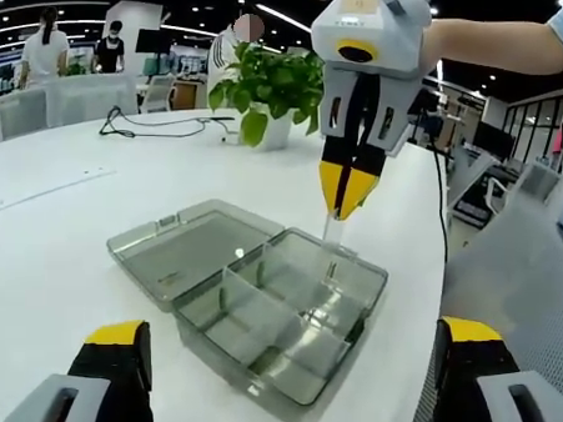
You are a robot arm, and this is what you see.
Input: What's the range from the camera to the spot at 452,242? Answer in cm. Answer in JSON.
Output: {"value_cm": 199.2}
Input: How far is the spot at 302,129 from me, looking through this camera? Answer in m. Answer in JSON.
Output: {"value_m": 1.139}
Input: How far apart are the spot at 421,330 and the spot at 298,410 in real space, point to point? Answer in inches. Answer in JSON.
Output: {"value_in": 6.2}
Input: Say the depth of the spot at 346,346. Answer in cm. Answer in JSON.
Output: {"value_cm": 15.0}
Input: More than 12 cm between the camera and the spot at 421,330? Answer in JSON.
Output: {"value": true}
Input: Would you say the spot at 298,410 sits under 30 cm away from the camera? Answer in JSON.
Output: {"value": true}
